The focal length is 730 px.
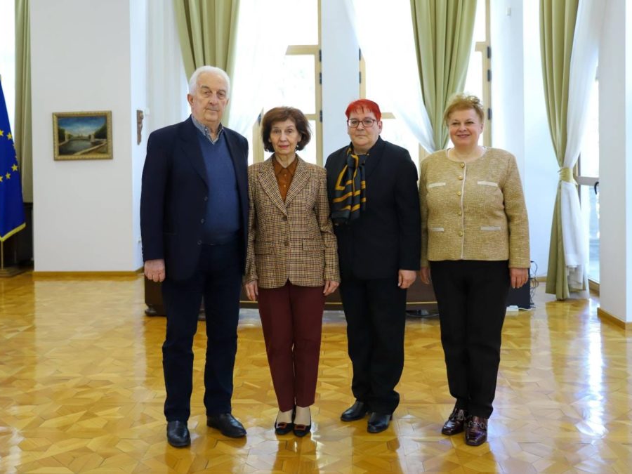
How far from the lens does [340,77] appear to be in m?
9.77

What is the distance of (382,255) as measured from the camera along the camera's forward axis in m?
3.46

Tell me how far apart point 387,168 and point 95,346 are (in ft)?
10.7

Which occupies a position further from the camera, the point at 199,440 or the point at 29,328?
the point at 29,328

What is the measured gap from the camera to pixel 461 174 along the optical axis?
341cm

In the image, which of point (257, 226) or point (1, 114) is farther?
point (1, 114)

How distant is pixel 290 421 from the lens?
11.9ft

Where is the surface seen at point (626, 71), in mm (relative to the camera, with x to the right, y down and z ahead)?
(2499, -1333, 5898)

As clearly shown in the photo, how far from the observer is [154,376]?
4760 mm

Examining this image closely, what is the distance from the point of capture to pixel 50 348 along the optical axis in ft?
18.5

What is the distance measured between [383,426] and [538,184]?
5569 millimetres

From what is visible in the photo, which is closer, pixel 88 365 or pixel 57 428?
pixel 57 428

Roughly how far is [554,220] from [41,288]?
5.89 m

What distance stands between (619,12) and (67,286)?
21.9 feet

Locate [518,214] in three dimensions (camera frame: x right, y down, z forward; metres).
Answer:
(0.94, -0.10, 3.40)

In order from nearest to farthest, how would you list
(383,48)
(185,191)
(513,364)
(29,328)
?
(185,191) → (513,364) → (29,328) → (383,48)

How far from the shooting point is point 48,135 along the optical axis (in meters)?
9.73

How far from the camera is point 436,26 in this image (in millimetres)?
9497

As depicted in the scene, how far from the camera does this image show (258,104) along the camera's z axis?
9775mm

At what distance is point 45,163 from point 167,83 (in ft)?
6.39

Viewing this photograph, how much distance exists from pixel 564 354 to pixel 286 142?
293 centimetres

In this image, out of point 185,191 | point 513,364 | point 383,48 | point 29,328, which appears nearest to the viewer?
point 185,191

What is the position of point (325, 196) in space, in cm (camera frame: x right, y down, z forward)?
(4, -19, 347)
